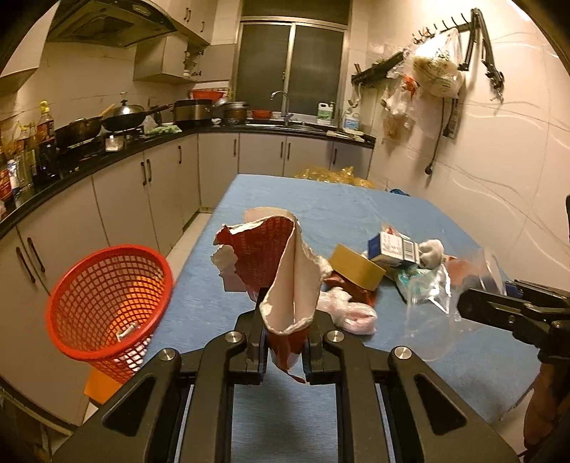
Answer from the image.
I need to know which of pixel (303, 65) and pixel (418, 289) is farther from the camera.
It's pixel (303, 65).

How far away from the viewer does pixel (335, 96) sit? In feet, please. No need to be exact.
Depth: 6 feet.

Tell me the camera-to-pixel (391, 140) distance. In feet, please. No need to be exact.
Its depth is about 4 feet.

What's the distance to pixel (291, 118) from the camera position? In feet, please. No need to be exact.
Roughly 6 feet from the viewpoint.

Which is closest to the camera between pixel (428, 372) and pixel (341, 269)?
pixel (428, 372)

